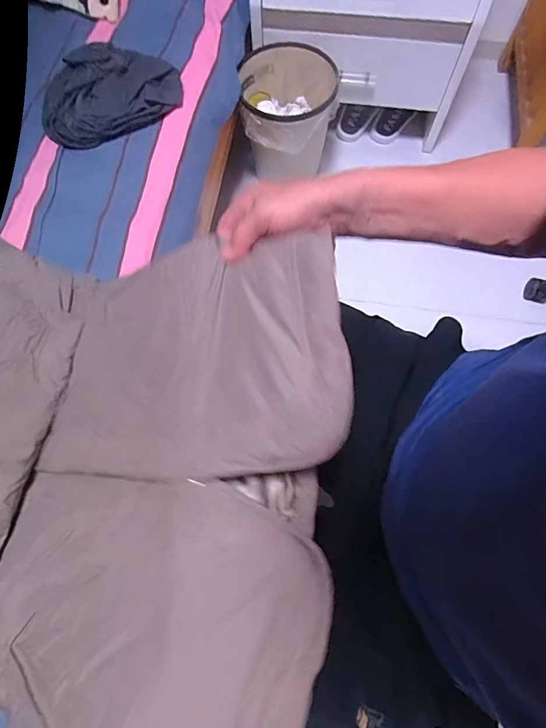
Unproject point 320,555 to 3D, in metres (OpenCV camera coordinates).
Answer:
(0.045, 0.181, 0.384)

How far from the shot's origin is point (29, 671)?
1.250ft

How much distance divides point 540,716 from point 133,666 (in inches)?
11.70

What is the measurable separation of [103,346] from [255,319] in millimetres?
240

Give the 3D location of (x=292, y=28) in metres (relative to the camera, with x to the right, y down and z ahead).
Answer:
(0.044, -0.751, 0.914)

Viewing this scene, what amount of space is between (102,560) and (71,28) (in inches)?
40.64

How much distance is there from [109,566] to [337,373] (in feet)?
1.062

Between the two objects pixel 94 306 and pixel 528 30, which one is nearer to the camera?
pixel 94 306

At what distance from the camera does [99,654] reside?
364mm

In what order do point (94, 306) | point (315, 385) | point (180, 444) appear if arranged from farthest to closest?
point (94, 306) → point (180, 444) → point (315, 385)

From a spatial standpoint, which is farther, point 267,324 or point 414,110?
point 414,110

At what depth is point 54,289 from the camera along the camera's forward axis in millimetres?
569

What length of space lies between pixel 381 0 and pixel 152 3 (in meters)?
0.489

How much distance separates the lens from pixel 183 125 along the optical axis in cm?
77.0

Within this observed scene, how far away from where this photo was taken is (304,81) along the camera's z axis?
1.009m

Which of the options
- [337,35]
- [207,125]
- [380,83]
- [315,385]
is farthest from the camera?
[380,83]

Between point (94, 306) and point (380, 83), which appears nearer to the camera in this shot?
point (94, 306)

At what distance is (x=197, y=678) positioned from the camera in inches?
13.03

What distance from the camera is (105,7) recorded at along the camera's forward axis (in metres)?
0.848

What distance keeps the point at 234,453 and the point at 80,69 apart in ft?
2.572

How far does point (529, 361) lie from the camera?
0.856ft

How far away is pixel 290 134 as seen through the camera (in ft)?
3.006

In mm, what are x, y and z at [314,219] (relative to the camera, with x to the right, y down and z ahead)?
(39, -135, 383)
